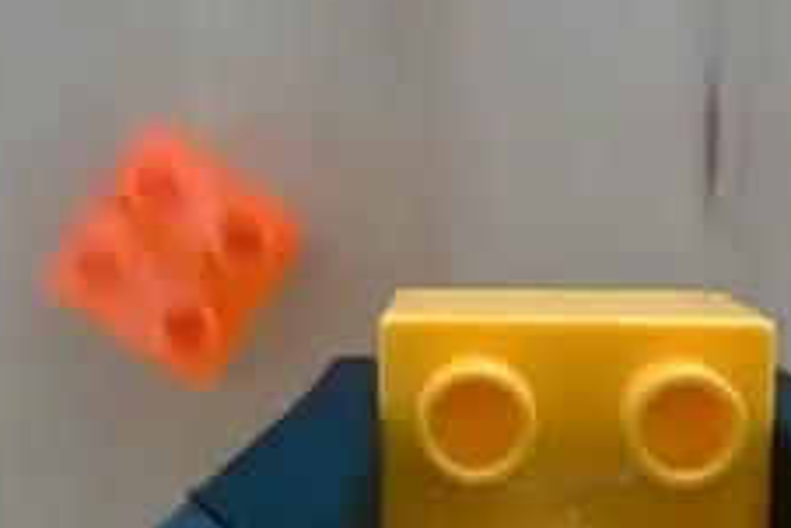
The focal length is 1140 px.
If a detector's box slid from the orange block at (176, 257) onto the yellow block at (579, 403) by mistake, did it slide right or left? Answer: Right.
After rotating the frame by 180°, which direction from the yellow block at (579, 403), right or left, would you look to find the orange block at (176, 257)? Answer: Right.
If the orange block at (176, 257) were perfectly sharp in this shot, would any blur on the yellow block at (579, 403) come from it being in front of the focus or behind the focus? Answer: In front of the focus.
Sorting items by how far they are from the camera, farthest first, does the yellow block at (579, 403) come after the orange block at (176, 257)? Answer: Yes.
